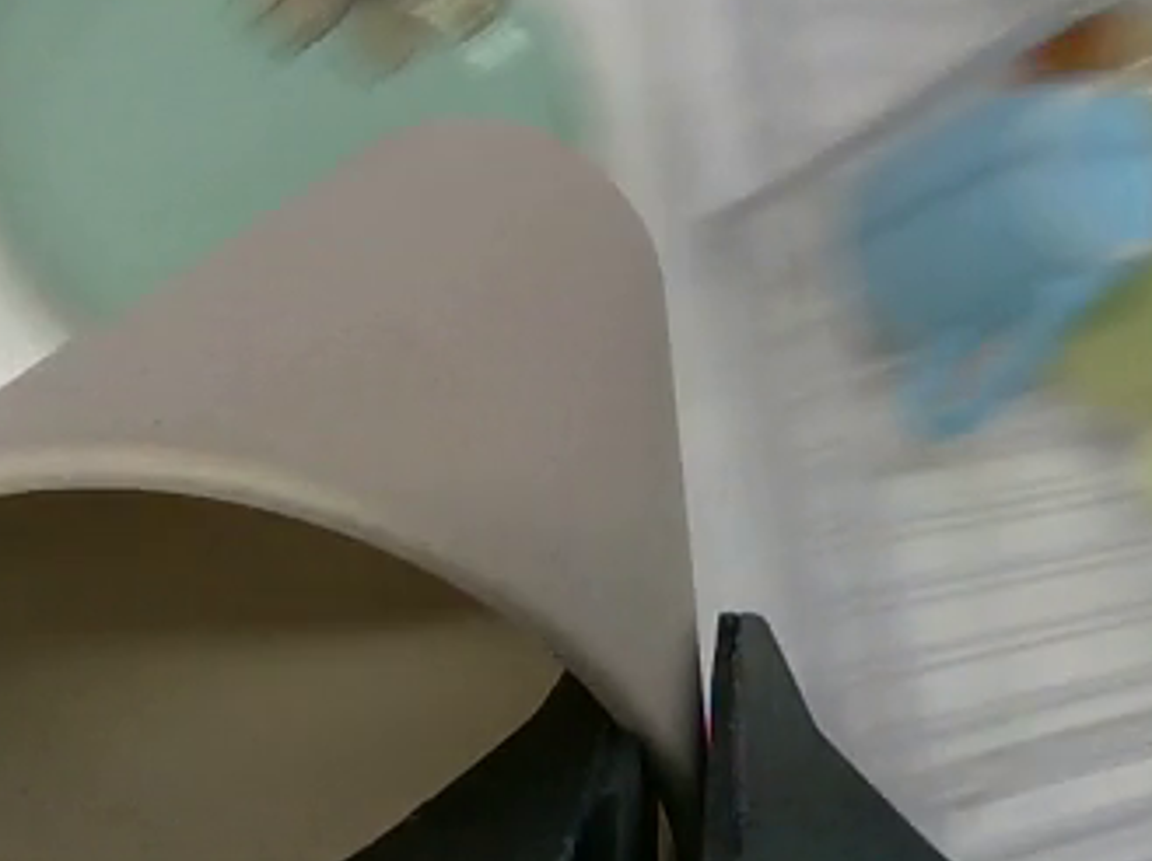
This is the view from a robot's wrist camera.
Of the statements the tan cup at x=246, y=568 is nearer or the blue cup at x=1003, y=218 is nearer, regarding closeness to the lens, which one holds?
the tan cup is nearer
Would tapping the blue cup at x=1003, y=218 from the left move it closer to the middle of the image?
no
If the blue cup at x=1003, y=218 were knocked directly away from the tan cup at x=246, y=568, would it slide toward the right or left edge of the picture?
right
